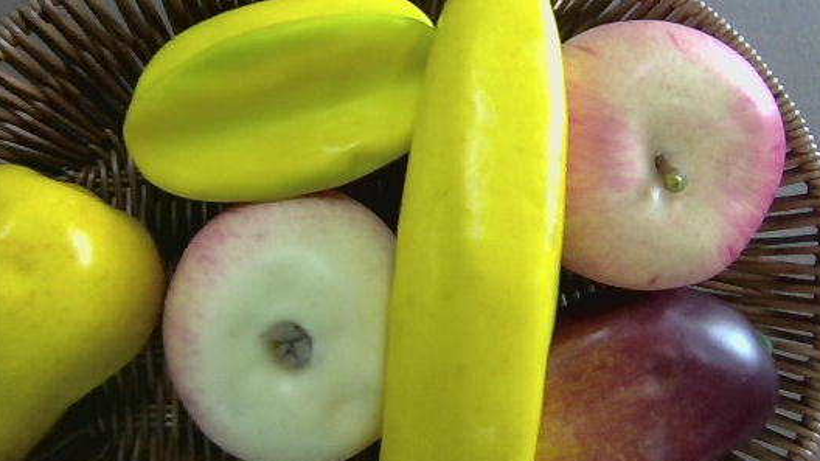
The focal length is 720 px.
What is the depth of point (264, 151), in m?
0.205
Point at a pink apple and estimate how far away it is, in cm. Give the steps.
Pixel: (674, 165)
Edges: (674, 24), (674, 286)
Apparent span = 286 - 24 = 262 px
Actual span ≈ 7.6 cm
Distance = focal length × actual span / apparent span = 720 × 7.6 / 262 = 20.9 cm
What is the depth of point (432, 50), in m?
0.195
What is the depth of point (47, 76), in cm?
23.7
